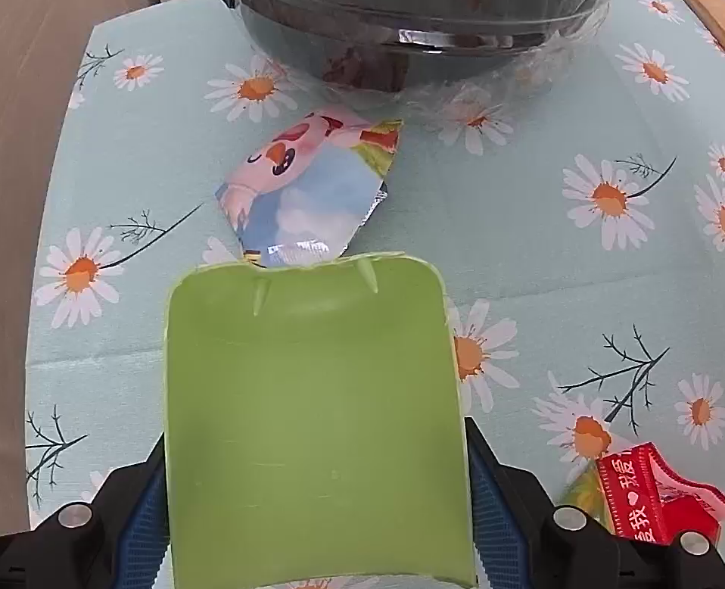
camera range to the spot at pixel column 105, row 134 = 264 millimeters
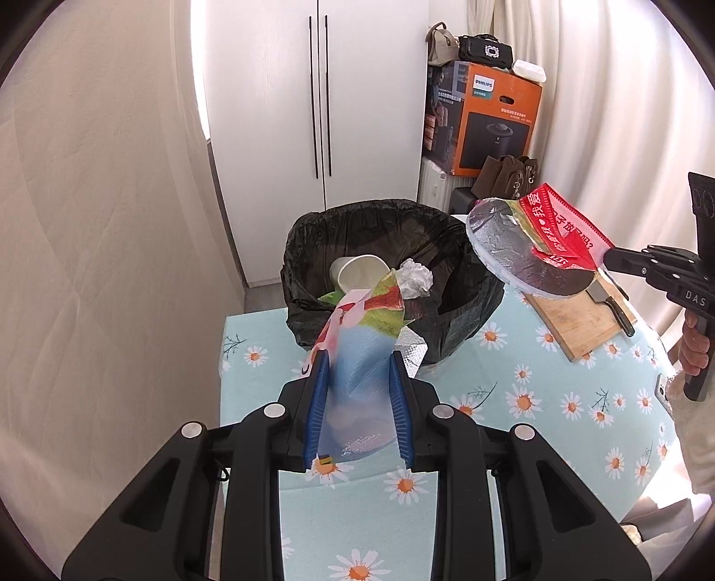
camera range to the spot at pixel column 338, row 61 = 856 millimeters
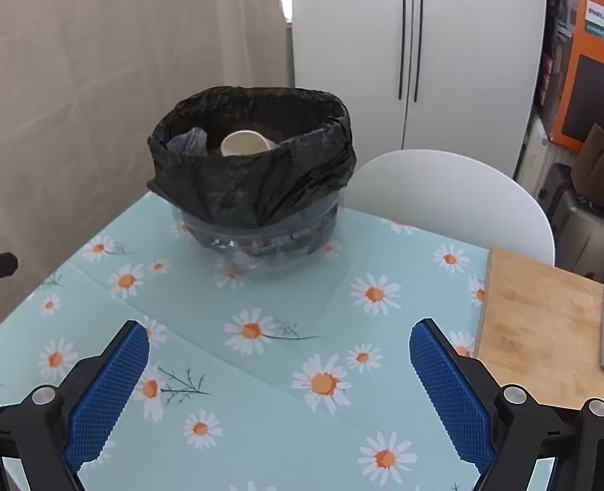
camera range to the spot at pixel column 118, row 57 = 621 millimeters
